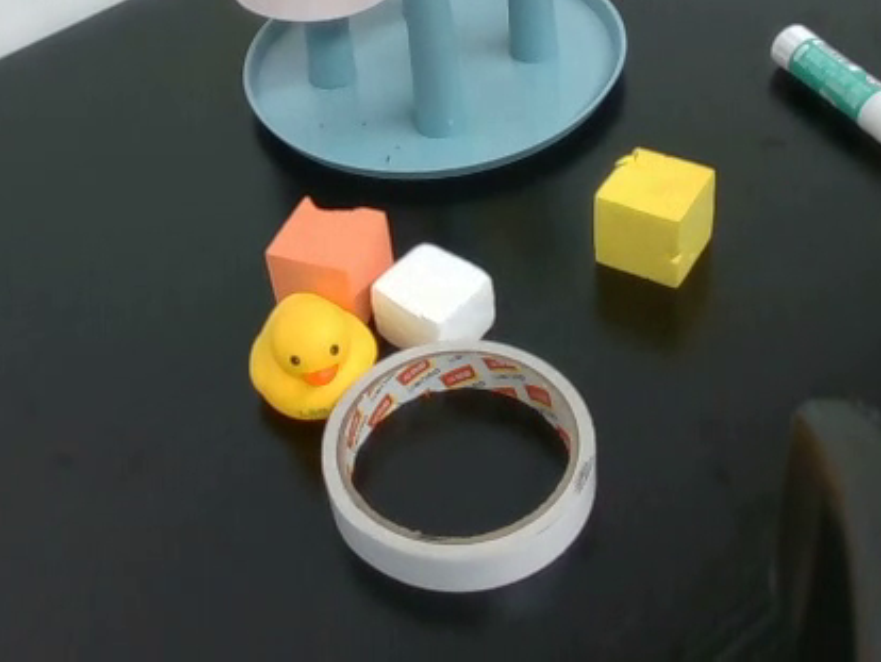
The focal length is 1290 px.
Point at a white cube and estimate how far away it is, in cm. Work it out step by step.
Pixel: (435, 299)
Edges: (373, 300), (492, 287)
Apparent size = sqrt((492 - 373)**2 + (300 - 287)**2) = 120 px
Physical size ~ 4.5 cm
Distance = focal length * physical size / apparent size = 1290 * 4.5 / 120 = 48.4 cm
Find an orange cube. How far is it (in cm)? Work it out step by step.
Pixel: (330, 256)
Edges: (270, 243), (387, 269)
Apparent size = sqrt((387 - 270)**2 + (269 - 243)**2) = 120 px
Physical size ~ 4.7 cm
Distance = focal length * physical size / apparent size = 1290 * 4.7 / 120 = 50.5 cm
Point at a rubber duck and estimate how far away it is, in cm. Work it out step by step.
Pixel: (311, 348)
Edges: (266, 401), (345, 311)
Apparent size = sqrt((345 - 266)**2 + (401 - 311)**2) = 120 px
Physical size ~ 4.4 cm
Distance = focal length * physical size / apparent size = 1290 * 4.4 / 120 = 47.3 cm
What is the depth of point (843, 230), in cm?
53.4
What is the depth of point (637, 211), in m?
0.501
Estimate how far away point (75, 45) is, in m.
0.721
